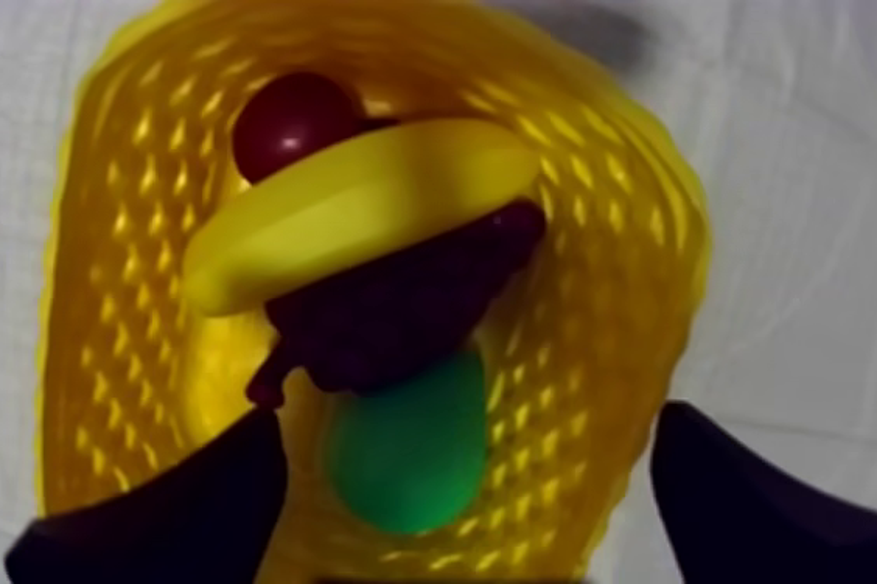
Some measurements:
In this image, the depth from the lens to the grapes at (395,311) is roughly 20 cm.
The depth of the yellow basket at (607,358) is 20 cm.
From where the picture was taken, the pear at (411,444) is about 21 cm away.
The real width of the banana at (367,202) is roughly 4 cm.
